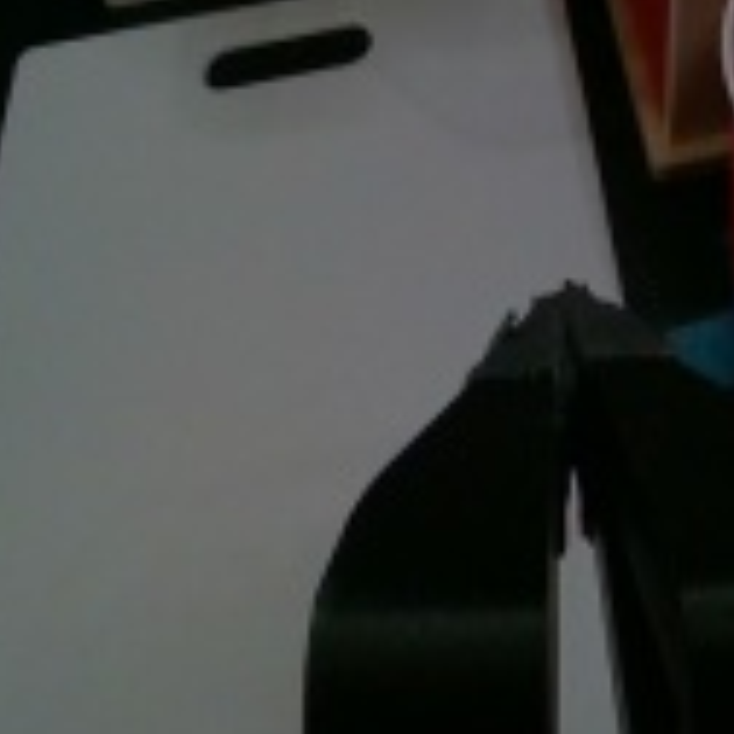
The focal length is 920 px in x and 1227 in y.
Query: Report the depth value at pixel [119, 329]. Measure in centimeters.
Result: Approximately 41.0cm.
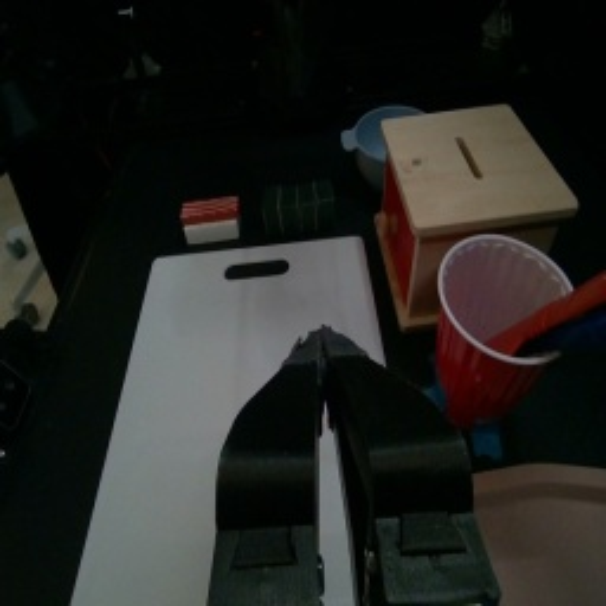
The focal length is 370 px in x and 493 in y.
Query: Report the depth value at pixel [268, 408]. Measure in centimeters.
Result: Approximately 8.9cm.
